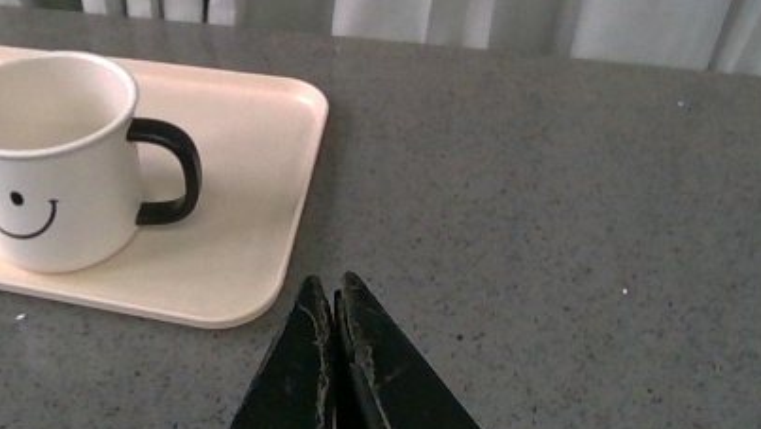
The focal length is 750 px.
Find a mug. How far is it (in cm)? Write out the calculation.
Location: (46, 127)
Endpoints: (42, 56), (113, 251)
Apparent span = √((113 − 42)² + (251 − 56)²) = 208 px
Real span ≈ 11.4 cm
Depth = focal length × real span ÷ apparent span = 750 × 11.4 ÷ 208 = 41.1 cm
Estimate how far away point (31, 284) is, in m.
0.393
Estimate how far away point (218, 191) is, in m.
0.457
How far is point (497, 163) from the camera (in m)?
0.483
